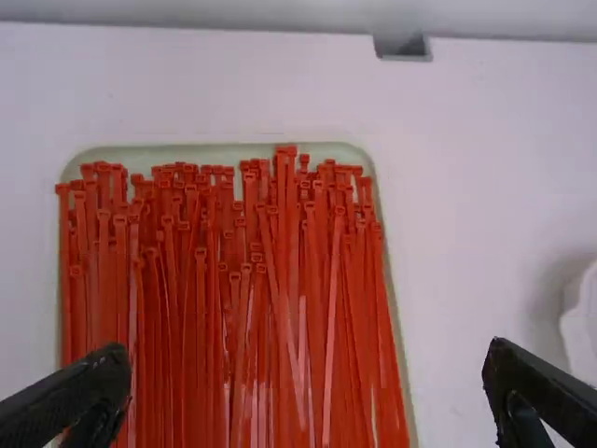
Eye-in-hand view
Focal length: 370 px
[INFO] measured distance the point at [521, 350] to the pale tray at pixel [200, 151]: 285 millimetres
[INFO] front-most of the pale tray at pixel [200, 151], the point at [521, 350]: The point at [521, 350]
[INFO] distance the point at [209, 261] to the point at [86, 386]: 214 millimetres
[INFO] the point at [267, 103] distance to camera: 342 millimetres
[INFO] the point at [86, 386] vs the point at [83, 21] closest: The point at [86, 386]
